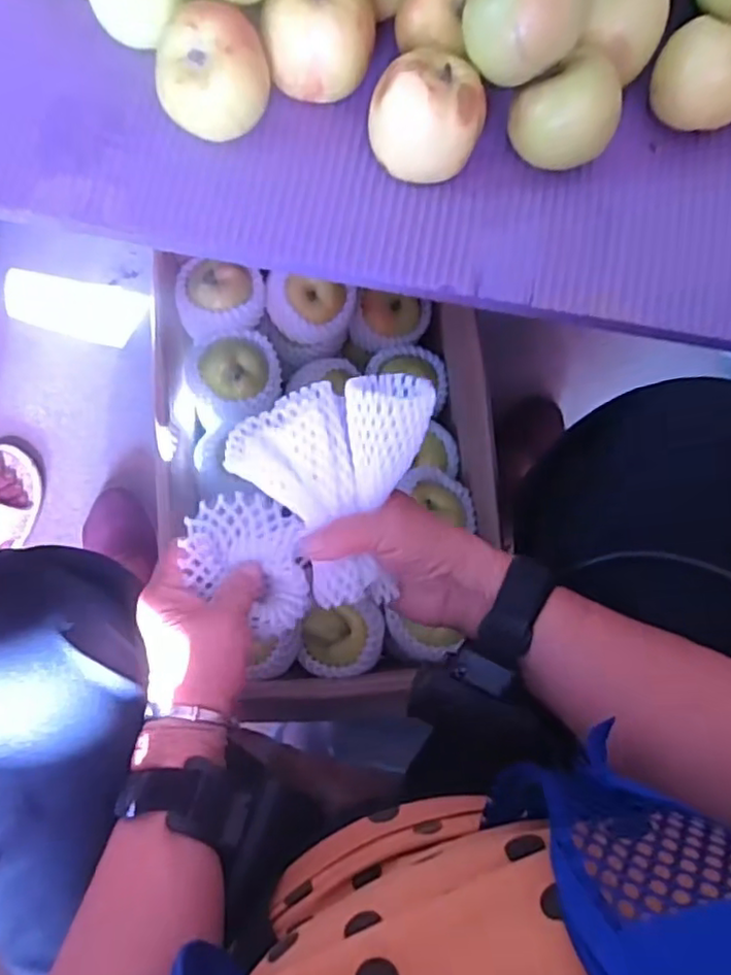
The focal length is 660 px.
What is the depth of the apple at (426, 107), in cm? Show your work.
Edge pixels: (426, 47), (426, 185)
True size ≈ 7.9 cm
Apparent size = 185 - 47 = 138 px
Depth = focal length · true size / apparent size = 660 · 7.9 / 138 = 37.8 cm
